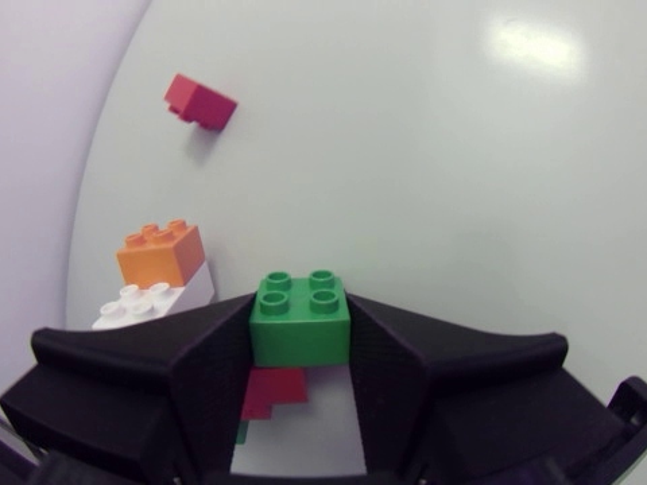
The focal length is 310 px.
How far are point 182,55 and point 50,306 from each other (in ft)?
1.334

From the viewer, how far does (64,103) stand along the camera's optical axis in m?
0.251

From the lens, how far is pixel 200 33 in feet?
0.634

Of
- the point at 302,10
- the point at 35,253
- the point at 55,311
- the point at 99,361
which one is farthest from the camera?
the point at 55,311

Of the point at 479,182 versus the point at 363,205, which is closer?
the point at 479,182

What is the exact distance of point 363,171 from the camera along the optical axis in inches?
4.91

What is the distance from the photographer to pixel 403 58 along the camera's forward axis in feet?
0.382

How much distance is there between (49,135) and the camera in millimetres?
250

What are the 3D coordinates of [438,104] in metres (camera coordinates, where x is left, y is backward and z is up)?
(-0.048, -0.110, 0.055)

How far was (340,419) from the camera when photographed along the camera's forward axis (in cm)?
12.3

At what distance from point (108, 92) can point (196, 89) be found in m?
0.295

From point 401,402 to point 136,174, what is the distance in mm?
252

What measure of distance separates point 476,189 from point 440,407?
85 millimetres

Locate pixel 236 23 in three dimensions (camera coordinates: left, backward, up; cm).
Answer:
(6.0, -17.2, 15.6)

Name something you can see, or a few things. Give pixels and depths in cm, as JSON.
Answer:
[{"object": "orange brick", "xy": [162, 252], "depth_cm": 11.4}, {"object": "green brick", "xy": [301, 313], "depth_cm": 10.0}]

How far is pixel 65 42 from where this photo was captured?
0.212 metres

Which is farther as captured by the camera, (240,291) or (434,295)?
(240,291)

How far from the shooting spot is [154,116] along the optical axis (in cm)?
21.2
